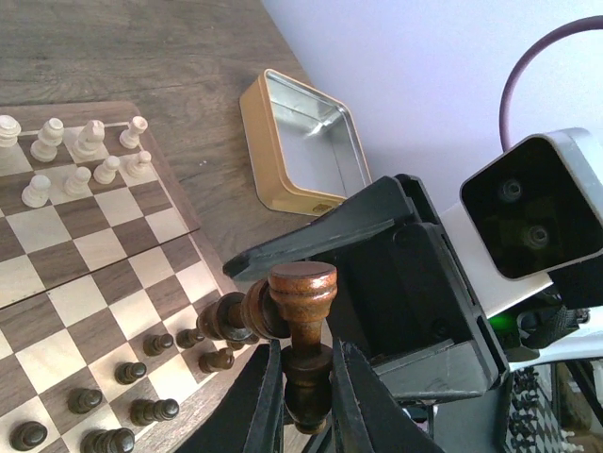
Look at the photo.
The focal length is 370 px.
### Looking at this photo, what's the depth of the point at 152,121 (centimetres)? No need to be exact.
approx. 40 centimetres

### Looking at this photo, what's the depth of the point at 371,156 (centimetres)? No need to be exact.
approx. 73 centimetres

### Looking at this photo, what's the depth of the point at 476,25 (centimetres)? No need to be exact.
approx. 57 centimetres

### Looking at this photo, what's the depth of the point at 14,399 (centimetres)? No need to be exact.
approx. 22 centimetres

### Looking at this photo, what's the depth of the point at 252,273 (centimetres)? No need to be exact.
approx. 13 centimetres

